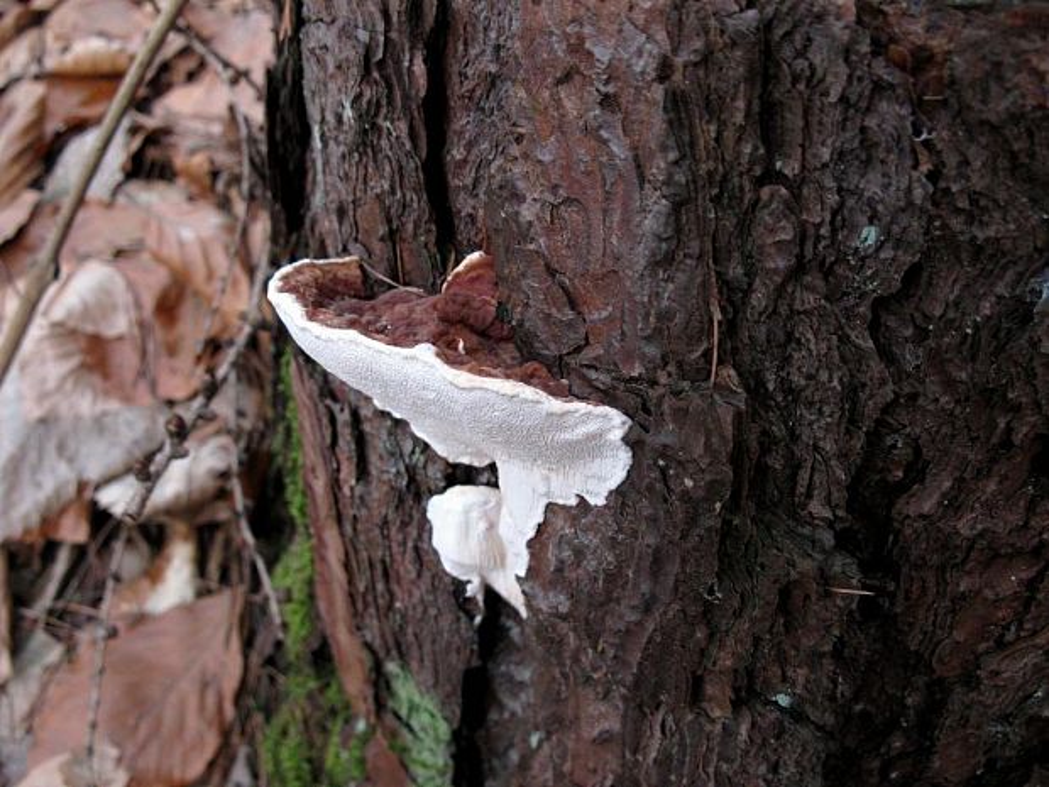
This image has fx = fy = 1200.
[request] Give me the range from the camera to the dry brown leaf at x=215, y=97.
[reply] about 41.3 cm
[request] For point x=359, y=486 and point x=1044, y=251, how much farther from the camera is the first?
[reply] about 6.8 cm
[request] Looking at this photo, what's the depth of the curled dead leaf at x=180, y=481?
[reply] about 35.2 cm
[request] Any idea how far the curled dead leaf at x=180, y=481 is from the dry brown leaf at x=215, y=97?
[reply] about 14.2 cm
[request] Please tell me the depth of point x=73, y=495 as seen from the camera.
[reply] about 35.4 cm
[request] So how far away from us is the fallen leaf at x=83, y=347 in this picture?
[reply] about 36.2 cm
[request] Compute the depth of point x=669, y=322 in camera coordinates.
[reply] about 21.2 cm
